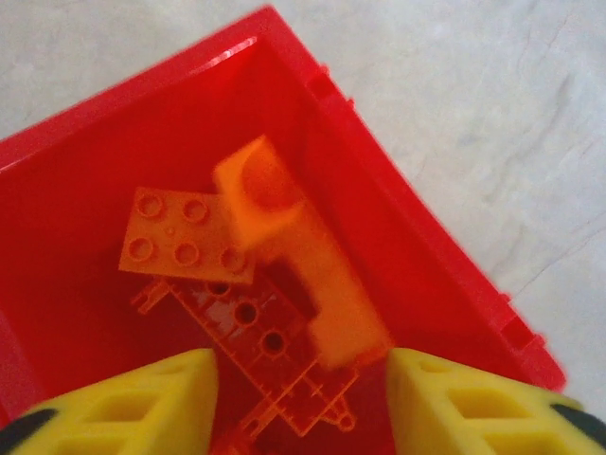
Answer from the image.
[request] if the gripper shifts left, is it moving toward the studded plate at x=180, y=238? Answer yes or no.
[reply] Yes
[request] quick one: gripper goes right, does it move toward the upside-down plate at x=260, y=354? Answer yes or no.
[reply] No
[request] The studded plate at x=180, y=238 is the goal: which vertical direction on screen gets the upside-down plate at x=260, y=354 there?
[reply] Up
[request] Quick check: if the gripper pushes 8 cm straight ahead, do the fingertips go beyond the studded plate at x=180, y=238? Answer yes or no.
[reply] Yes
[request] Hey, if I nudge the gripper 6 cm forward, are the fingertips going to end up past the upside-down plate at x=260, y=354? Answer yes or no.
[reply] Yes
